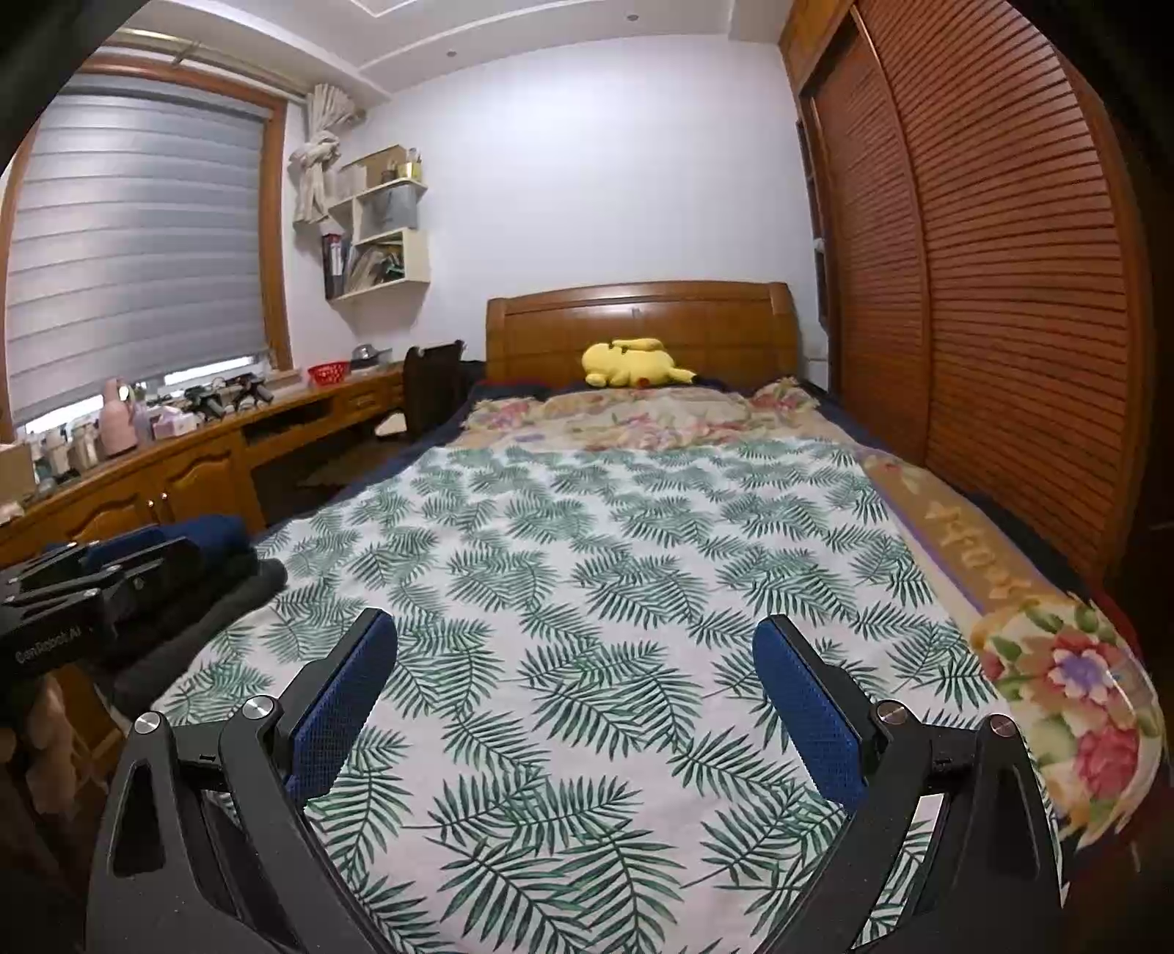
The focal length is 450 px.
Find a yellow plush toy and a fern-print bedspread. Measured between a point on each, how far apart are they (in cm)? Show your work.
Yellow plush toy: at (637, 362), depth ≈ 177.8 cm
Fern-print bedspread: at (572, 766), depth ≈ 32.5 cm
Difference across the image ≈ 78.3 cm
Depth difference = 177.8 - 32.5 = 145.3 cm
Straight-line distance = √(difference across the image² + depth difference²) = √(78.3² + 145.3²) = 165.1 cm
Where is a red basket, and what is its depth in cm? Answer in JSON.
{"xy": [332, 372], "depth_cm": 187.7}
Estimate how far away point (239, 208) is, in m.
1.332
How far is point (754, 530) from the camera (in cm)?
68.5
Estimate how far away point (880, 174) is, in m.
0.834
